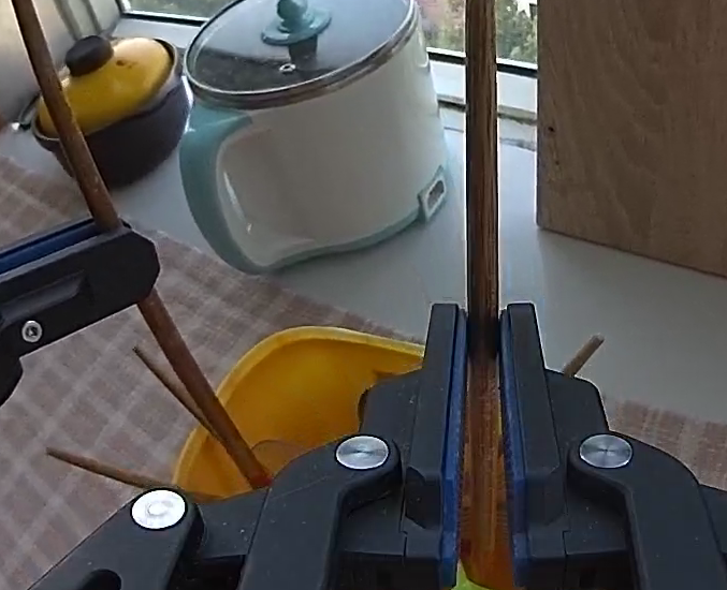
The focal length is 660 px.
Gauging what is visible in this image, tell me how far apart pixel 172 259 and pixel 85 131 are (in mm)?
147

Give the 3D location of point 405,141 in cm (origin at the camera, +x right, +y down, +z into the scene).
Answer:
(2.7, -10.3, 43.5)

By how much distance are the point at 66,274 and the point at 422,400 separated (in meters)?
0.091

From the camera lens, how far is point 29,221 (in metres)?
0.607

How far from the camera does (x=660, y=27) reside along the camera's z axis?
0.308m

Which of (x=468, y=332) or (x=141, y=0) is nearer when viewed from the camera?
(x=468, y=332)

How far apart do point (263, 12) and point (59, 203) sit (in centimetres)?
30.8

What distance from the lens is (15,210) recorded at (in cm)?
62.4

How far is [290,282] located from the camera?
1.584 feet

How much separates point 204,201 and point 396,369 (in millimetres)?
195

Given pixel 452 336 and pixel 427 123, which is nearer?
pixel 452 336

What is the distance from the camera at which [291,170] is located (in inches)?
16.42

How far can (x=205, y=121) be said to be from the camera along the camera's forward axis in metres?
0.392

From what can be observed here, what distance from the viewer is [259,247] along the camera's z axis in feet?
1.477

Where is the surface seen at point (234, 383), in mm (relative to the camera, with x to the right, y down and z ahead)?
(-53, 38, 270)

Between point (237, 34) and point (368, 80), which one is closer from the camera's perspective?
point (368, 80)

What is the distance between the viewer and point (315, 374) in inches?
11.45

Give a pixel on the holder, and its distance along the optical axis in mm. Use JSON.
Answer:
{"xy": [292, 384], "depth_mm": 289}
